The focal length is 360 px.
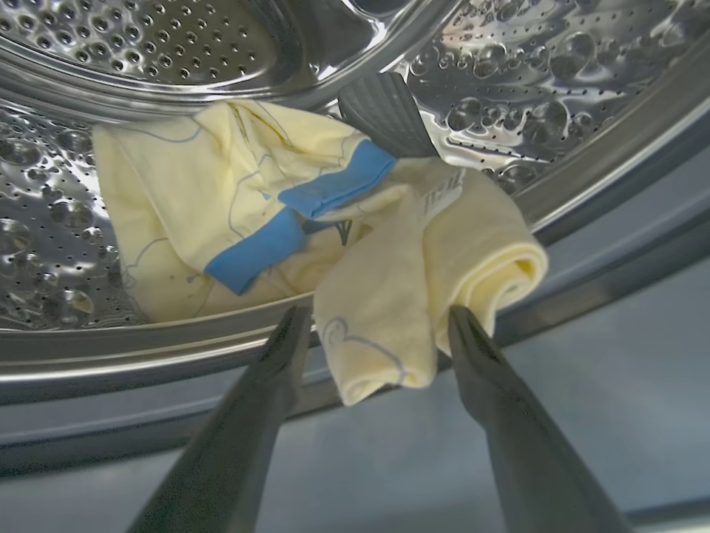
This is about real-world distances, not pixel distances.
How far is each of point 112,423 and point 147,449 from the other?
0.017m

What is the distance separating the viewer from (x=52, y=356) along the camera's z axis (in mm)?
137

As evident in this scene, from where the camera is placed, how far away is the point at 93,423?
0.131m

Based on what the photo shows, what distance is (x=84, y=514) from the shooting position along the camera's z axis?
113 millimetres

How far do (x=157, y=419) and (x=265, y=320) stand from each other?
0.054 metres

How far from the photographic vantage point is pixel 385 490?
11.8cm

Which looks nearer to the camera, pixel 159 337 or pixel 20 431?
pixel 20 431

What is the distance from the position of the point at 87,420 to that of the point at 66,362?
0.023m

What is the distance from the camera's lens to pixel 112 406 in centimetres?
13.6

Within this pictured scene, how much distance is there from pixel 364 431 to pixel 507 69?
0.811 ft

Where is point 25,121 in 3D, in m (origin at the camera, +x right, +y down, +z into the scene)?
(-0.240, -0.105, 0.264)

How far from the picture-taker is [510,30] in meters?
0.227

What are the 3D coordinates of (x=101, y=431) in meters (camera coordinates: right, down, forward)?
(-0.089, 0.058, 0.131)

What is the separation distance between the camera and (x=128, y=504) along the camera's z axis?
11.8cm

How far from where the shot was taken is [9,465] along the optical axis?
0.115 metres

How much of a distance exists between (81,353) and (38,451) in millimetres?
35

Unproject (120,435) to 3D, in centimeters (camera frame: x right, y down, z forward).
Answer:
(-8.3, 6.0, 13.2)

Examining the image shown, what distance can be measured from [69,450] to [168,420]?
0.031 metres

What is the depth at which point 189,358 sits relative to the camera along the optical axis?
0.151 meters
